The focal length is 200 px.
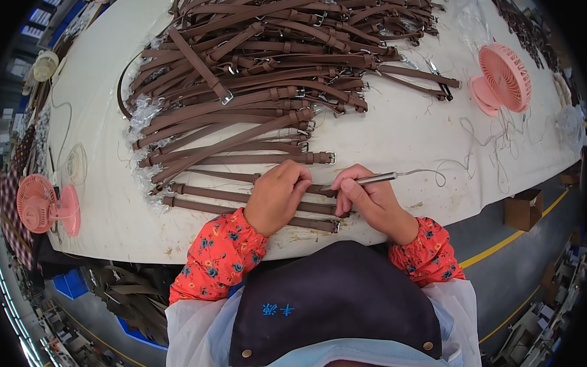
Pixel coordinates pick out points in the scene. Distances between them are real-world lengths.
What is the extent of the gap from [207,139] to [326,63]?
0.252m

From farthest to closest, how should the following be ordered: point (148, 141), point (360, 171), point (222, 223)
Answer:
point (148, 141) > point (222, 223) > point (360, 171)

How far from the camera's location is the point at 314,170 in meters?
0.336

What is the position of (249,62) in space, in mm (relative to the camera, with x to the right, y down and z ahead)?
(-69, -198, 282)

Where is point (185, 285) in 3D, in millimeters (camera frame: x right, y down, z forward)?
(-176, 166, 267)

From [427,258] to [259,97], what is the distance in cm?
36.4

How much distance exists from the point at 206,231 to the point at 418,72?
487mm

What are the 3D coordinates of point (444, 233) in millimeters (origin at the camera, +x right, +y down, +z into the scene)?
(255, 80, 263)

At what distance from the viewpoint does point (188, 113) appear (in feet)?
1.005

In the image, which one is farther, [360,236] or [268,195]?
[360,236]

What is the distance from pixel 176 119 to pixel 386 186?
14.13 inches

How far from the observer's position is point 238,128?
345 mm

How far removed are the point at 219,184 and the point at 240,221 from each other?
3.97 inches

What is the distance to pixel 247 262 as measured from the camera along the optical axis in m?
0.271

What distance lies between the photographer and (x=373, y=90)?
0.324 meters

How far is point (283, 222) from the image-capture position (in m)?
0.292

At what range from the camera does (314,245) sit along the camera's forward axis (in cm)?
33.4

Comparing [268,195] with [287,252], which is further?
[287,252]

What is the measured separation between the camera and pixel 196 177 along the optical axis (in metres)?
0.354

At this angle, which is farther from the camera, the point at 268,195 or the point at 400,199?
the point at 400,199

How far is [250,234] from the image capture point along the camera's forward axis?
0.894 feet

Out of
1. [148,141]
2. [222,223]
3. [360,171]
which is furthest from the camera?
[148,141]

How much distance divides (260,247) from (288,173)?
11.6 centimetres
